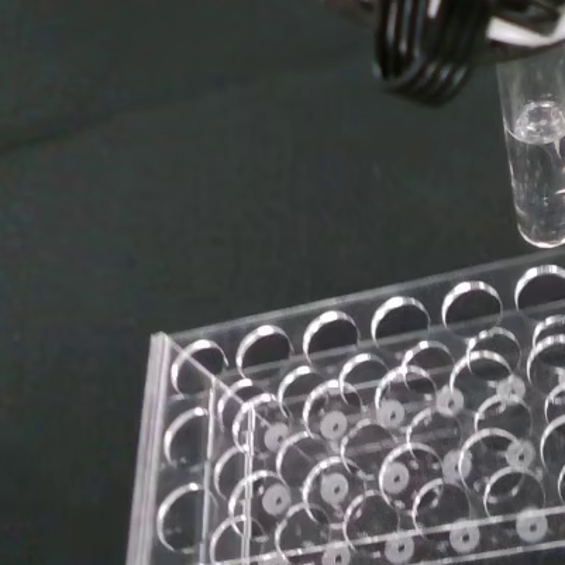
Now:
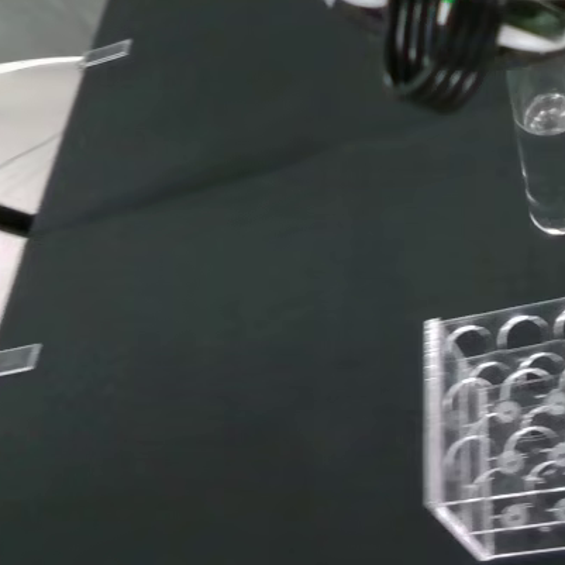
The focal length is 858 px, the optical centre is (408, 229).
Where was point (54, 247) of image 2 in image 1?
out of view
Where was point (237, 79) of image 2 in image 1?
[9, 43]
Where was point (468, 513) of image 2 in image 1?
out of view
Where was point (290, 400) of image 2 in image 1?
[27, 428]
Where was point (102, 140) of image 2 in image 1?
out of view
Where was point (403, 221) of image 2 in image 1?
[177, 210]
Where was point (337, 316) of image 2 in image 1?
[91, 324]
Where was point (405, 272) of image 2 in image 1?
[173, 270]
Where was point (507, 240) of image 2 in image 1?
[291, 231]
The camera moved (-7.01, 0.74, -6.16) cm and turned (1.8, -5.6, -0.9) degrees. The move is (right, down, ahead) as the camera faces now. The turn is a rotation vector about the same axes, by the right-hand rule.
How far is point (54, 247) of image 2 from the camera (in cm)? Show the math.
Same point in image 1: out of view, so can't triangulate
Depth ≈ 60.3 cm
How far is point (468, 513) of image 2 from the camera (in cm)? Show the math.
Same point in image 1: out of view, so can't triangulate
Depth ≈ 35.5 cm
